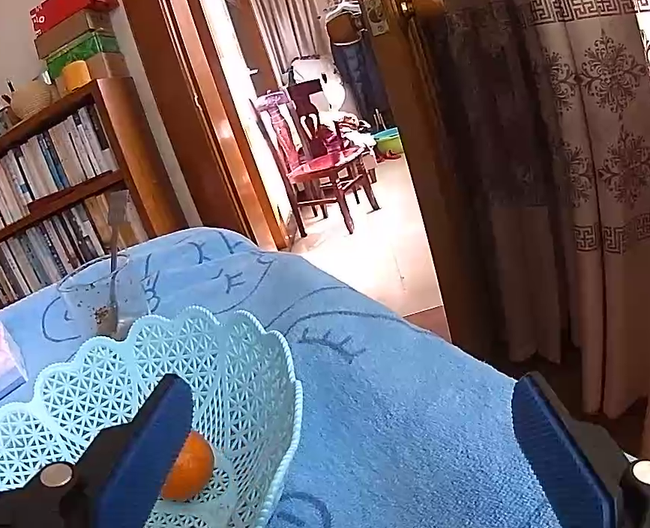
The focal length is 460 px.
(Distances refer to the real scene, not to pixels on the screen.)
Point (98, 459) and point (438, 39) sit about 99.1cm from each other.
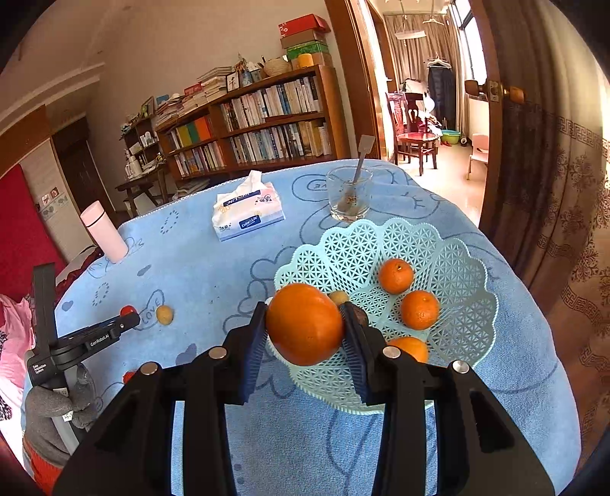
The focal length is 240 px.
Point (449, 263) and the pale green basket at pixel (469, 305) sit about 5.6cm from each other.
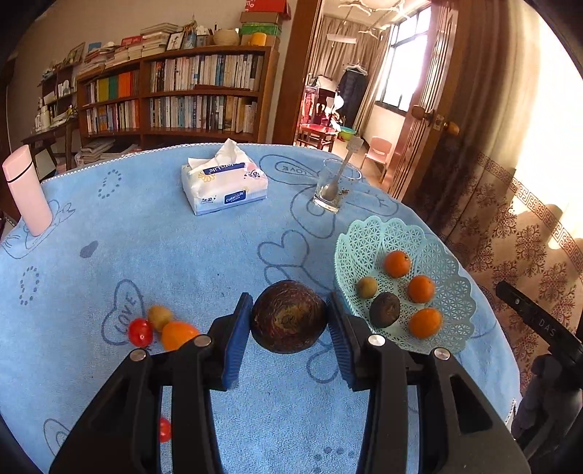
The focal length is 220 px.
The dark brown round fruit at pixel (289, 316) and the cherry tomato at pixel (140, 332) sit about 15.8cm from each other.
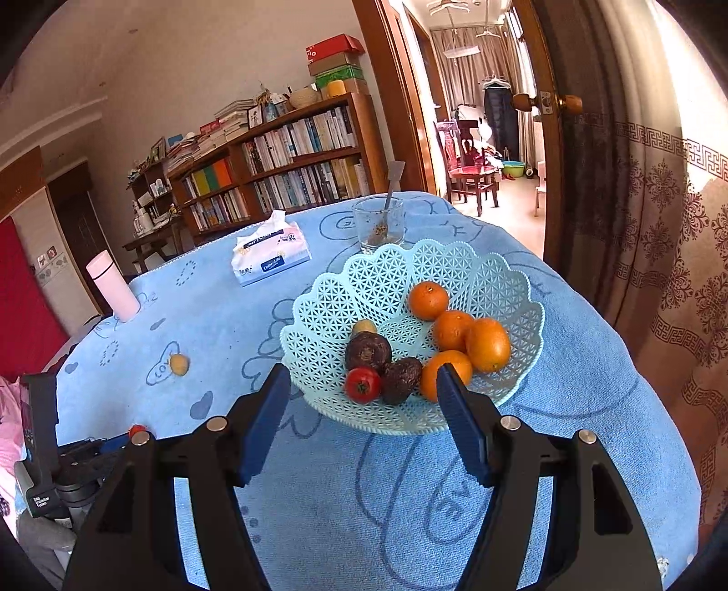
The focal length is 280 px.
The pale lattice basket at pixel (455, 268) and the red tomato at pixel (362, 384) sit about 15.9cm from each other.
